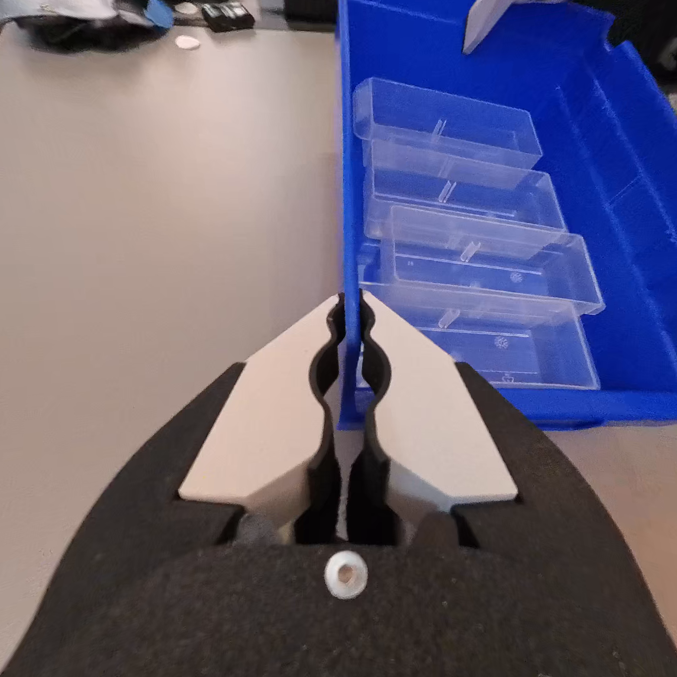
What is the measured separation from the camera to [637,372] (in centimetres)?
20.8

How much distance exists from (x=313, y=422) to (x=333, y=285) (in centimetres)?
19.4

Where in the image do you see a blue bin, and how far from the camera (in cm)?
[638, 204], 21.7 cm

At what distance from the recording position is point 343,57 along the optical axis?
168 mm

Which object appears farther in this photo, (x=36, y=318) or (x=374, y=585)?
(x=36, y=318)

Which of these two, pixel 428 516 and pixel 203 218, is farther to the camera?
pixel 203 218

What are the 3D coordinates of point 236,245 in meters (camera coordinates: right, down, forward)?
(-0.079, -0.073, 0.273)

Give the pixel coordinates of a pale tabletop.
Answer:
(139, 209)

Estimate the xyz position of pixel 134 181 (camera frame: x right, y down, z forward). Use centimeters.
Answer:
(-16.9, -13.2, 29.5)

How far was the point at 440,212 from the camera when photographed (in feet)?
0.736

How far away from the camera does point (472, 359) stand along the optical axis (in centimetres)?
22.7

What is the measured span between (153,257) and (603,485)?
34.0 centimetres

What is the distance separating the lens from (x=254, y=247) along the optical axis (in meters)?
0.274

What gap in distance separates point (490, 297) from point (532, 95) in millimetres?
213

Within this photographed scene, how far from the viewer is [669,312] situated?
19.5 centimetres

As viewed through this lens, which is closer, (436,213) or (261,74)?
(436,213)

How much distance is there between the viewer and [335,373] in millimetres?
109

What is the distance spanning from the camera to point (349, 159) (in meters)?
0.147

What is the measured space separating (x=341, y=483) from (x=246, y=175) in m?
0.267
